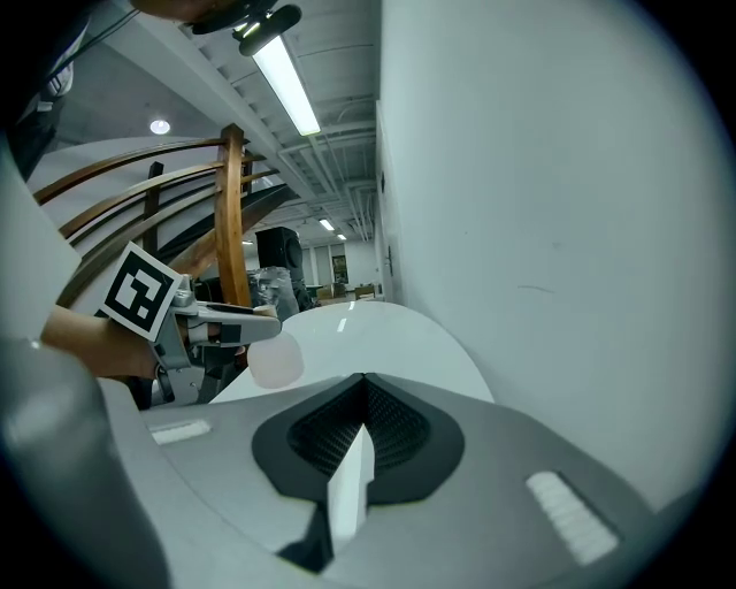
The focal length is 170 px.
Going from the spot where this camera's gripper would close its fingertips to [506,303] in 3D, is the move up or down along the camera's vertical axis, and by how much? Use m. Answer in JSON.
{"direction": "up", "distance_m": 0.038}

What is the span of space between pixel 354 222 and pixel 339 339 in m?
3.40

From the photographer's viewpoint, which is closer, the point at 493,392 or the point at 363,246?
the point at 493,392

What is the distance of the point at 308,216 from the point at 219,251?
2.55m

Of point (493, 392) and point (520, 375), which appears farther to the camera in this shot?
point (493, 392)

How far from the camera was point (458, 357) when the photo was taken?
32.0cm

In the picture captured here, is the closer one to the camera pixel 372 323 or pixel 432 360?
pixel 432 360

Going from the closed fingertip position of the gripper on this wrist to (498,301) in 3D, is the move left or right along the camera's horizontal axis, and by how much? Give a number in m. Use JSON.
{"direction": "right", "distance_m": 0.213}

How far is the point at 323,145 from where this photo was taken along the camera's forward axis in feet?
4.69

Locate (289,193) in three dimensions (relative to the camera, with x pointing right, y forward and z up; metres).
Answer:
(-1.116, 2.193, 1.431)

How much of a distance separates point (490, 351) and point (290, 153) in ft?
8.41

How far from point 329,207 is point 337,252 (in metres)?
1.08

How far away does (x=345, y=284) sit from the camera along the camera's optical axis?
4075 mm

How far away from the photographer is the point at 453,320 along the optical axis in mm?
408

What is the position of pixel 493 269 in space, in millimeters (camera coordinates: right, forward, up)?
(201, 239, 37)

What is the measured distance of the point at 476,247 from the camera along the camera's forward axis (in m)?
0.28

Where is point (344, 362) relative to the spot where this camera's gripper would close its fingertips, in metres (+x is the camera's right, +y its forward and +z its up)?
(-0.043, 0.268, -0.105)

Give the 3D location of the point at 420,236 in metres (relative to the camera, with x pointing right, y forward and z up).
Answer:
(0.201, 0.619, 0.212)

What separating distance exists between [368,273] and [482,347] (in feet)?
12.42

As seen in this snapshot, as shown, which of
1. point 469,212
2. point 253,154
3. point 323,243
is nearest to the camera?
point 469,212

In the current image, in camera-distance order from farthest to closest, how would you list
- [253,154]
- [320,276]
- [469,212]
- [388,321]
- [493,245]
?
[320,276] > [253,154] > [388,321] > [469,212] > [493,245]

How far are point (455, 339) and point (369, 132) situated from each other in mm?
1921

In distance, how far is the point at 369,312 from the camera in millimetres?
744

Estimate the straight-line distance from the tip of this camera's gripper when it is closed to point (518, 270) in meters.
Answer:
0.24

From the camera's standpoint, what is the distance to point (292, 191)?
2292mm

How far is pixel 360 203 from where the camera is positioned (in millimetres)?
2904

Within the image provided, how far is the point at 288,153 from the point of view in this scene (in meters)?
1.63
